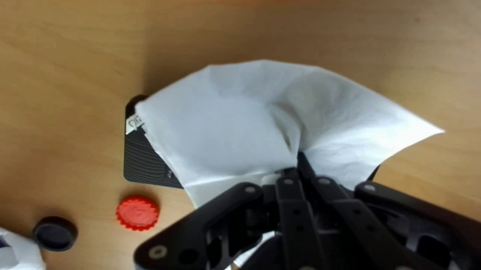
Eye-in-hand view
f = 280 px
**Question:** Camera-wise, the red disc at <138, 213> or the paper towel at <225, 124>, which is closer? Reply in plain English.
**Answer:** The paper towel is closer to the camera.

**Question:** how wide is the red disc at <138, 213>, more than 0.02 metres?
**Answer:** yes

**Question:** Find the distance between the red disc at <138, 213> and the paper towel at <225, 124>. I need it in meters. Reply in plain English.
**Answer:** Roughly 0.112 metres.

